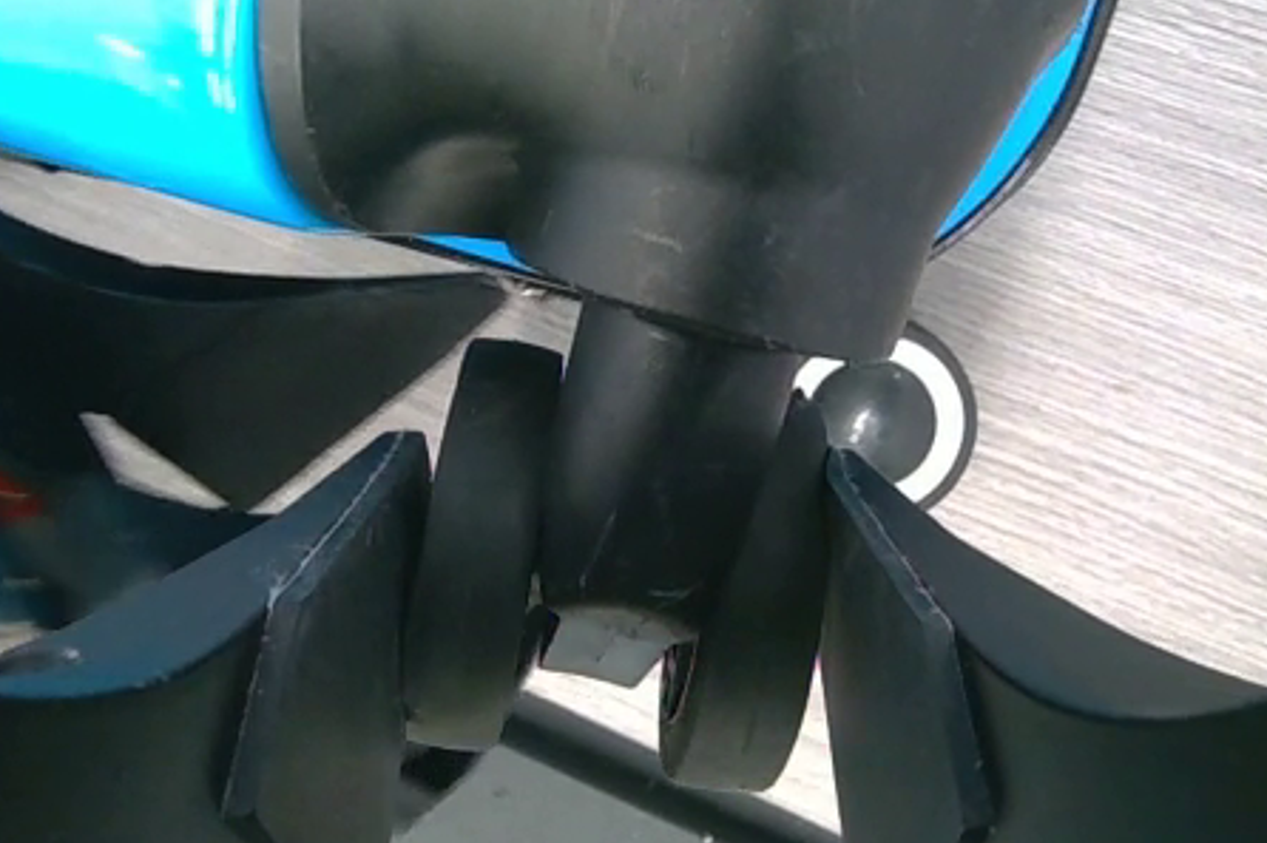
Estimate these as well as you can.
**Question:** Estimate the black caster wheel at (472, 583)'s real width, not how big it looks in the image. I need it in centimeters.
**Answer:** 1.3

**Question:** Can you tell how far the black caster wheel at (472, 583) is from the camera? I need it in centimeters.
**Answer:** 12.4

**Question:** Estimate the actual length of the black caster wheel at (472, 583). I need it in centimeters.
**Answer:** 4.8

